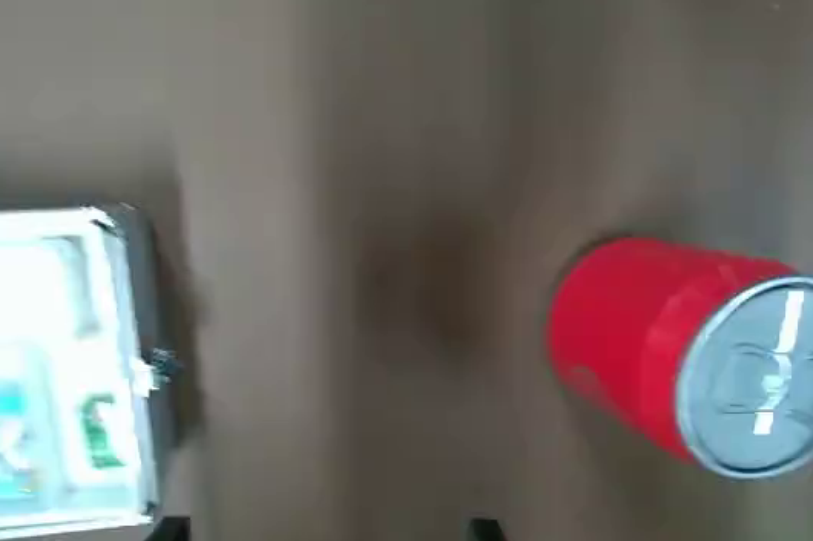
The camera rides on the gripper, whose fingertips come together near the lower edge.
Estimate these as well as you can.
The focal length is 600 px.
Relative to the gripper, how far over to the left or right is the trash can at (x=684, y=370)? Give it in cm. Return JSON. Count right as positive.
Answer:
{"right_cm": 24.6}
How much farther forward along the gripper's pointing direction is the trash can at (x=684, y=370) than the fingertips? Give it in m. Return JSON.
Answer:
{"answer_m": 0.299}
